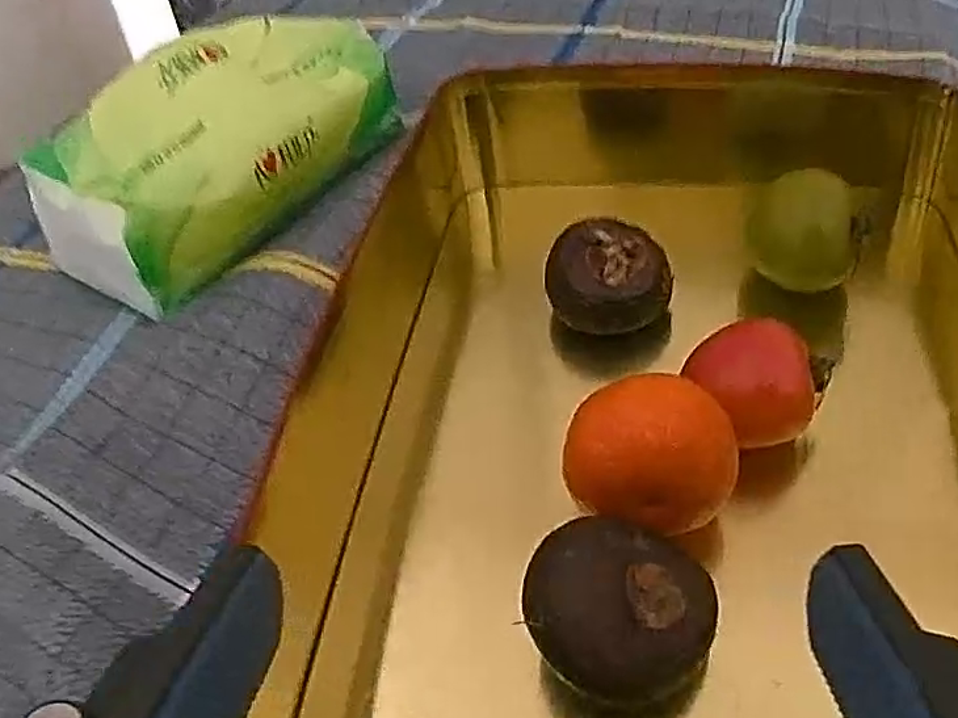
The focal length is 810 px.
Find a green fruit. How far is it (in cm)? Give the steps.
Pixel: (802, 234)
Edge pixels: (792, 172), (810, 292)
Apparent size = √((810 - 792)² + (292 - 172)²) = 121 px
Actual size ≈ 3.6 cm
Depth = focal length × actual size / apparent size = 810 × 3.6 / 121 = 24.1 cm
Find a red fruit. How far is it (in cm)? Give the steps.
Pixel: (751, 364)
Edge pixels: (720, 330), (802, 431)
Apparent size = √((802 - 720)² + (431 - 330)²) = 130 px
Actual size ≈ 3.2 cm
Depth = focal length × actual size / apparent size = 810 × 3.2 / 130 = 19.9 cm
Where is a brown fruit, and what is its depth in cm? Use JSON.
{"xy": [620, 607], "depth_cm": 14.6}
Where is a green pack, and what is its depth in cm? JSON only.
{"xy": [226, 126], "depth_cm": 25.9}
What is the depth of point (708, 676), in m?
0.161
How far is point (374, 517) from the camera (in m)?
0.195
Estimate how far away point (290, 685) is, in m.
0.153
